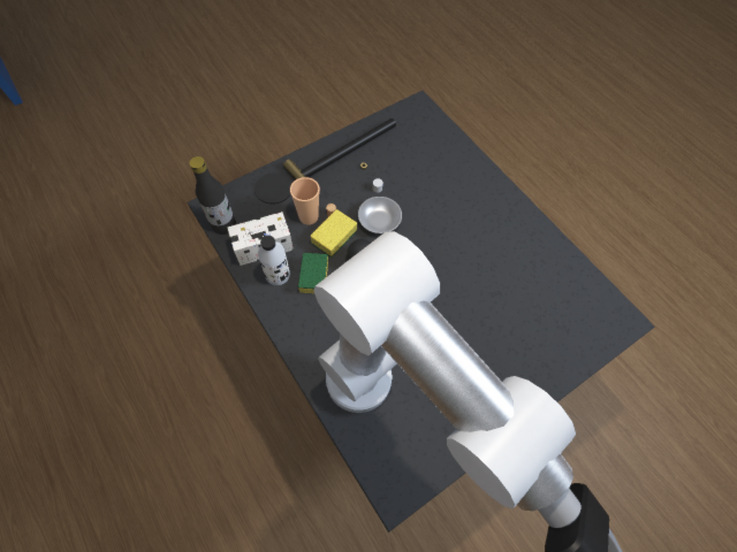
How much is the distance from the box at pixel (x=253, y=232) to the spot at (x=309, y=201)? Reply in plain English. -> About 14.4 cm.
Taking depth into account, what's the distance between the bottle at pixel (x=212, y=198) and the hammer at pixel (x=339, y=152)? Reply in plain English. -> About 37.6 cm, straight-line.
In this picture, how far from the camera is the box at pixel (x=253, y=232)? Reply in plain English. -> Estimated at 110.1 cm.
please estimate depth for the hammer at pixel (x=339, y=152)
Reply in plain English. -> I'd say 127.5 cm.
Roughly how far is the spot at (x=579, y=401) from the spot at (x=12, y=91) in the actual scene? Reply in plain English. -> Estimated: 277.2 cm.
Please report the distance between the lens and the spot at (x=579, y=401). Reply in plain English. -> That's 173.8 cm.
